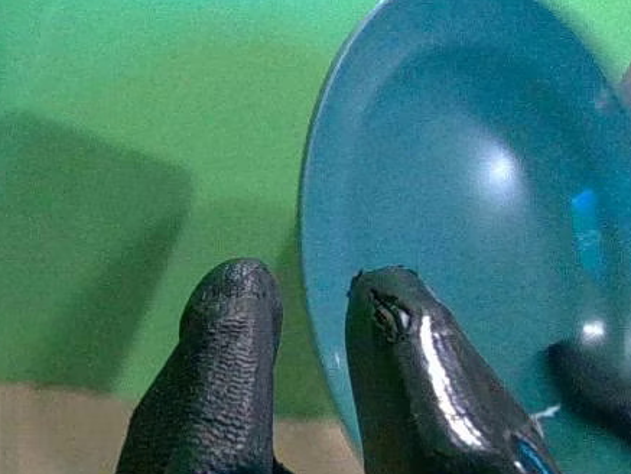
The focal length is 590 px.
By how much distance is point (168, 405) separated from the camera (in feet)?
0.215

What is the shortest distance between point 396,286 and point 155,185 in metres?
0.339

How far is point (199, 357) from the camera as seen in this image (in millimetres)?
70

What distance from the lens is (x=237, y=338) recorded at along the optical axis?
7.3 centimetres

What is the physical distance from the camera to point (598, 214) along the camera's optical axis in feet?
0.927

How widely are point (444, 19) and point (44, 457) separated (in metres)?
0.342

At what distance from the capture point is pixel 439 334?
0.072 m

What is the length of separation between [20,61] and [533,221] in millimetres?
286

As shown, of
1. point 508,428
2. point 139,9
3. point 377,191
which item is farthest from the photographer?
point 139,9

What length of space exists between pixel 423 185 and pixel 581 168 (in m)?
0.095

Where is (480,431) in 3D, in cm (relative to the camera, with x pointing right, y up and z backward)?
(1.7, -2.0, -6.3)

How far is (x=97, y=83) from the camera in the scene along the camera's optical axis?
34.8 centimetres

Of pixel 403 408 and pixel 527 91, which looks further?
pixel 527 91

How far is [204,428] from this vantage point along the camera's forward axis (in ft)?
0.205

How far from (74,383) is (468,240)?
1.070 feet

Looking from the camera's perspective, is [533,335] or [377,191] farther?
[533,335]

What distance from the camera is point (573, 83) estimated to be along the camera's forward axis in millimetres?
261

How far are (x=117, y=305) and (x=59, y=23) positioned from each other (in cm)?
19.6

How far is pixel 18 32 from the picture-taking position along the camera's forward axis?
0.317 metres

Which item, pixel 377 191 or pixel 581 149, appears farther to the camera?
pixel 581 149

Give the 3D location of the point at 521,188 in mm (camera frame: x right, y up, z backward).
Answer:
(89, 21, -263)

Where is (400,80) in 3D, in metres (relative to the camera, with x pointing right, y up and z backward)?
(0.029, 0.055, -0.208)

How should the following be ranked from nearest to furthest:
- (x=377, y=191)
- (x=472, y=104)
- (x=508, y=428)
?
(x=508, y=428) → (x=377, y=191) → (x=472, y=104)
